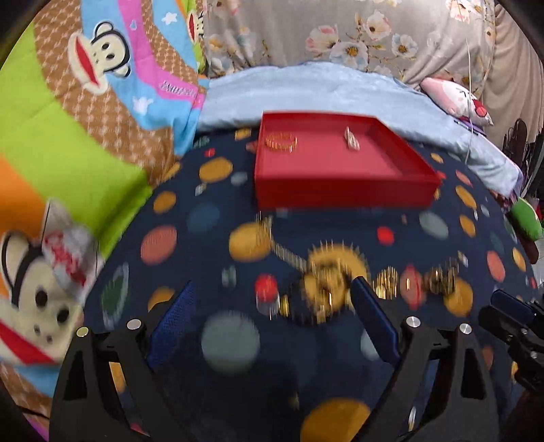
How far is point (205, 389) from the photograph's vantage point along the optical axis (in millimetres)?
114

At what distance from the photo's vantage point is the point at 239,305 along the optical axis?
0.166 m

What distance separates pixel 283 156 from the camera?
33.4 centimetres

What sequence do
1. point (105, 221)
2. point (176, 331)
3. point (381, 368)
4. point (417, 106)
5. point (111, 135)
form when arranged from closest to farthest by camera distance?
point (176, 331)
point (381, 368)
point (105, 221)
point (111, 135)
point (417, 106)

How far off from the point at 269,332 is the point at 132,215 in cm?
24.5

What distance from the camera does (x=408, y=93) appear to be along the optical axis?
0.784 meters

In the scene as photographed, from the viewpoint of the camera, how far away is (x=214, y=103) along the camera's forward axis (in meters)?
0.472

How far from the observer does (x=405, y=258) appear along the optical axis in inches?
7.41

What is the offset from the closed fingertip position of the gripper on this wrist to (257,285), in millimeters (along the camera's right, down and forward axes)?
(-13, 22, 49)

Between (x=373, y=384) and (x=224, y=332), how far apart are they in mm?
128

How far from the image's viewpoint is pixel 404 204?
233 millimetres

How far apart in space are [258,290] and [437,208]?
273 millimetres

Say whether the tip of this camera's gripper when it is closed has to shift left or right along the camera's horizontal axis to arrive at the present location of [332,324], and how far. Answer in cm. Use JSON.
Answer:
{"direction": "right", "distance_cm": 5.0}

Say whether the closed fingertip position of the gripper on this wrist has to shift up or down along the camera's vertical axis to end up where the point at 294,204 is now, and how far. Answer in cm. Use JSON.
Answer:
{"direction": "up", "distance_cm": 5.4}

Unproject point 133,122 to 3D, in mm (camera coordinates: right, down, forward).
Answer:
(-278, -198, 316)

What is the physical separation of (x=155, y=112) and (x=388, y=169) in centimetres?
47.4

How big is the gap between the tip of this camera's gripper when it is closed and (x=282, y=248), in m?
0.078

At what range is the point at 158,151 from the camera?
0.322 meters

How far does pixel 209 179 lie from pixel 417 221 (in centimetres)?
29.6

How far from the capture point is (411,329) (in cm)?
6.1

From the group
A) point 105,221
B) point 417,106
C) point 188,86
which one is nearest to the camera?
point 105,221

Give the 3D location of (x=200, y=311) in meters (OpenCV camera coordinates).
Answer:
(-0.061, 0.078, 0.161)

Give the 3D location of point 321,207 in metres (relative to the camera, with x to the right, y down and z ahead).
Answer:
(0.058, -0.016, 0.239)

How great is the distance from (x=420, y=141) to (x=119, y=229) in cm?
63.3

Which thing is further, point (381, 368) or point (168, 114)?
point (168, 114)

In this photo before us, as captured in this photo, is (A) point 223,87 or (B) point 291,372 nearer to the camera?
(B) point 291,372

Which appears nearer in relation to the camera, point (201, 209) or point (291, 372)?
point (291, 372)
